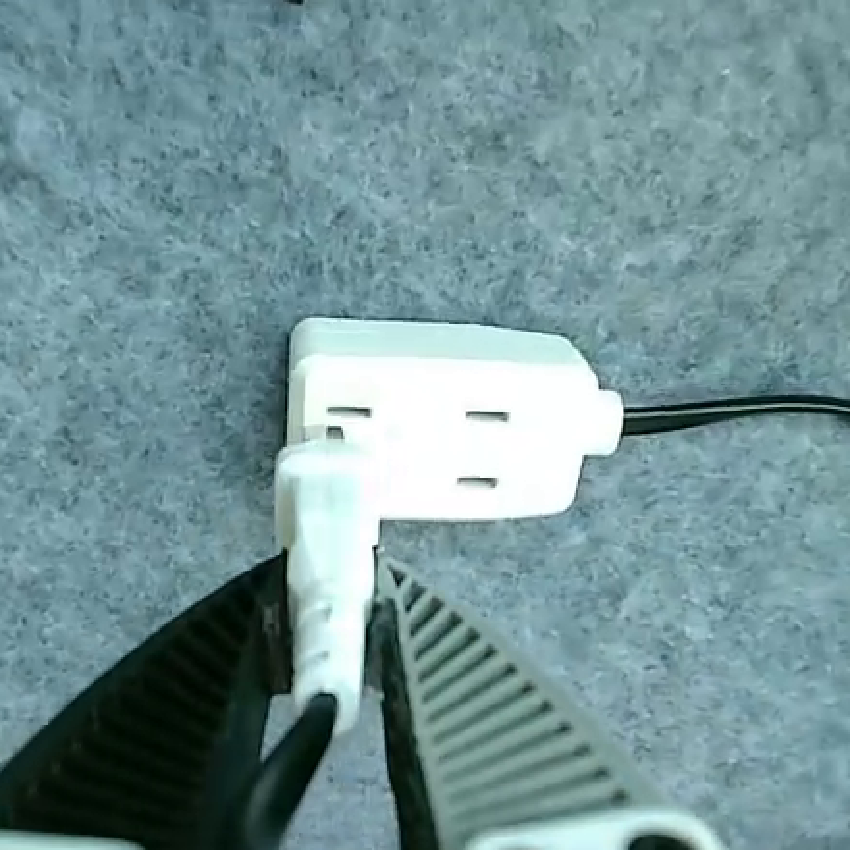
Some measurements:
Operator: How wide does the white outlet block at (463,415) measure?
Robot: Measured across, the white outlet block at (463,415) comes to 0.033 m.
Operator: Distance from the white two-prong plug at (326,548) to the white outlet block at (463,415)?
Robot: The 3D distance between the white outlet block at (463,415) and the white two-prong plug at (326,548) comes to 0.033 m.
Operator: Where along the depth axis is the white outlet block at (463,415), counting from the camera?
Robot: Looking through the camera, the white outlet block at (463,415) is about 0.137 m away.
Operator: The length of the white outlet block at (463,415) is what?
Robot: The real-world length of the white outlet block at (463,415) comes to approximately 0.057 m.
